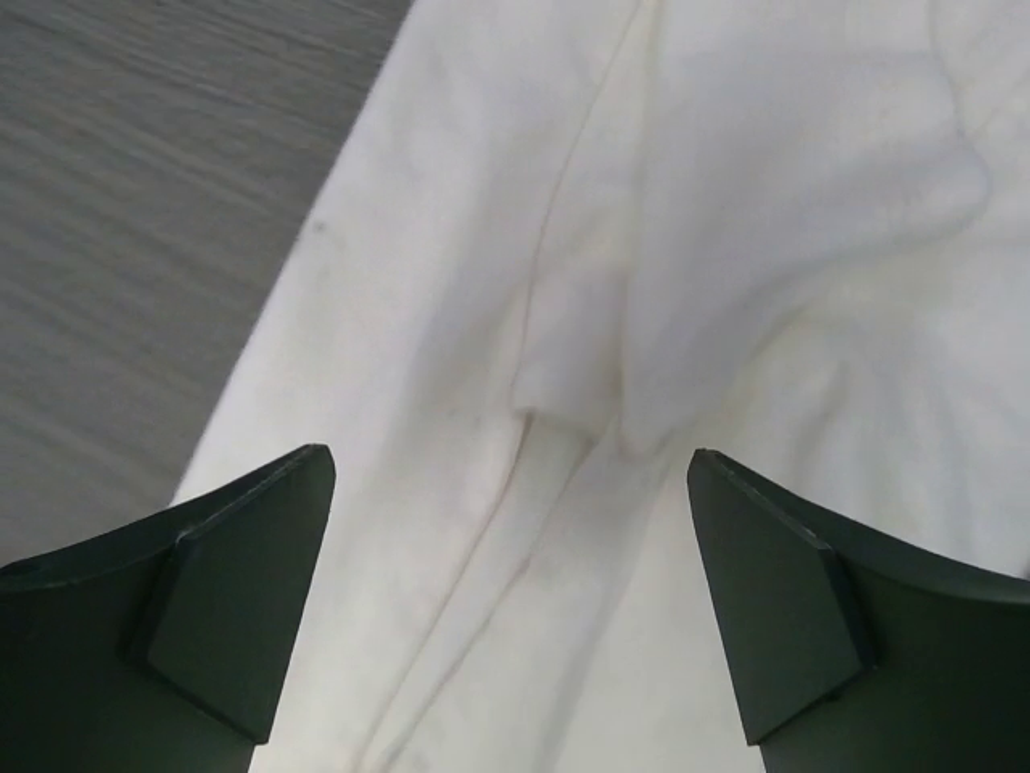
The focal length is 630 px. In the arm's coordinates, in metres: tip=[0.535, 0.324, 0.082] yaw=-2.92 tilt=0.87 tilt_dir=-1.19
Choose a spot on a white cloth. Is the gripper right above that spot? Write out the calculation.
White cloth: pixel (617, 234)
Where the gripper would land: (542, 438)
Gap right in the picture ≈ 0.024 m
Gap up in the picture ≈ 0.064 m
Picture right, in the arm's axes = (cos(yaw), sin(yaw)) = (cos(-2.92), sin(-2.92)) = (-0.976, -0.220)
Picture up, in the arm's axes = (-sin(yaw), cos(yaw)) = (0.220, -0.976)
Move = gap right * picture right + gap up * picture up = 0.024 * (-0.976, -0.220) + 0.064 * (0.220, -0.976) = (-0.009, -0.068) m
Target = tip + move = (0.535, 0.324) + (-0.009, -0.068) = (0.526, 0.256) m
Distance to move = sqrt((-0.009)^2 + (-0.068)^2) = 0.069 m
Lined up (within 0.02 m)? 0.069 >= 0.02, so no
